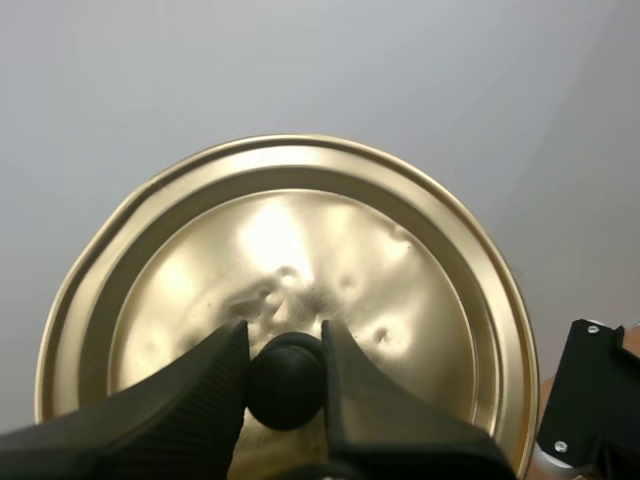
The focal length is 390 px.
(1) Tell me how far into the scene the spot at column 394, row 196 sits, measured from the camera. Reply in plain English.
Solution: 14 centimetres.
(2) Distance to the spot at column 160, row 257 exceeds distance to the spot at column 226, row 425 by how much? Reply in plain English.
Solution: I'd say 5 centimetres.
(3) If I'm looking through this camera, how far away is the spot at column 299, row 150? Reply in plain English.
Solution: 15 centimetres or so.
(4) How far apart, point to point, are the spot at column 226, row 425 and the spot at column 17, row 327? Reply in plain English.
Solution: Somewhere around 43 centimetres.
